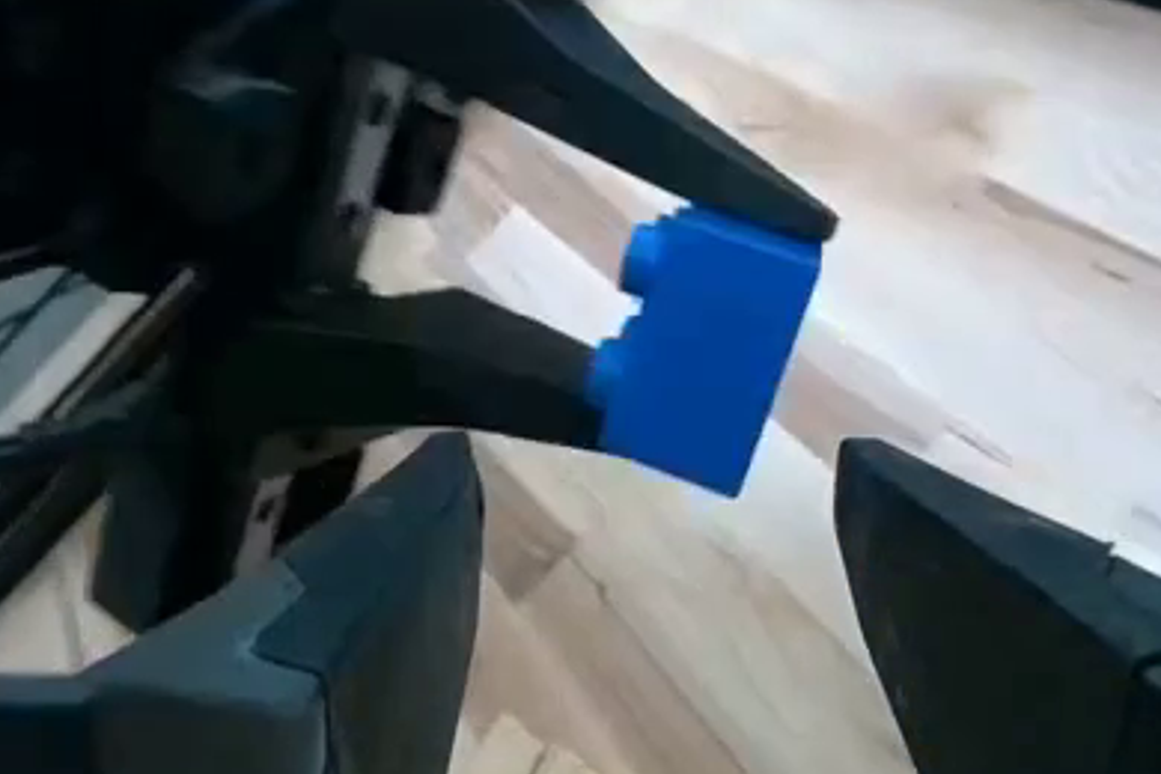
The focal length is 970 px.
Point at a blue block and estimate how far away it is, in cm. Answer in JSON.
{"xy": [721, 278], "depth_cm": 12.1}
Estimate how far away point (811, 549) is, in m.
0.352
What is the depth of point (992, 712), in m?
0.076
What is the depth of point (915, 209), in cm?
40.0
